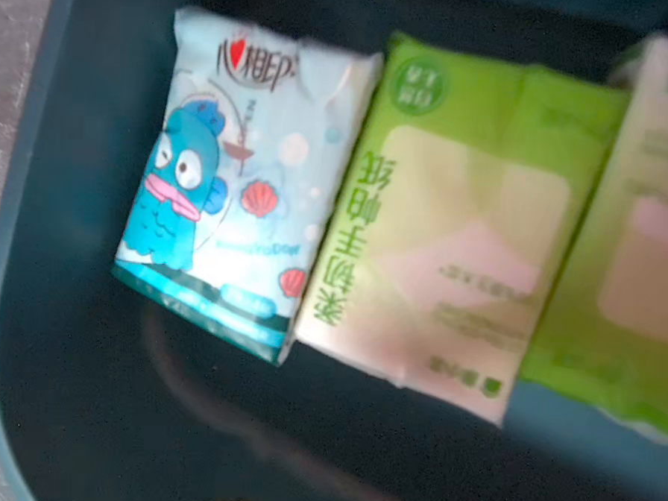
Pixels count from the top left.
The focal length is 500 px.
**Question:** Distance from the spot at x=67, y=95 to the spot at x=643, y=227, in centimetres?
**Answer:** 12.4 centimetres.

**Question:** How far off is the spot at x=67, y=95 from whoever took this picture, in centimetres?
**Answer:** 9.9 centimetres.

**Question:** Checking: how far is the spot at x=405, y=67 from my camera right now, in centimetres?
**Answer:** 12.0 centimetres.

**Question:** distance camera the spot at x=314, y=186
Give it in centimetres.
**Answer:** 12.2 centimetres.

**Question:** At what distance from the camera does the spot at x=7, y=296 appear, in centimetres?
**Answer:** 10.0 centimetres.

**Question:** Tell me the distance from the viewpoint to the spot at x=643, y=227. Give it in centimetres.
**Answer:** 11.9 centimetres.

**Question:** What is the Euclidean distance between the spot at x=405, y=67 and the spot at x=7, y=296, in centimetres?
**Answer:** 10.3 centimetres.

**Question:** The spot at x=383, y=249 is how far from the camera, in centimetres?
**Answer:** 12.4 centimetres.

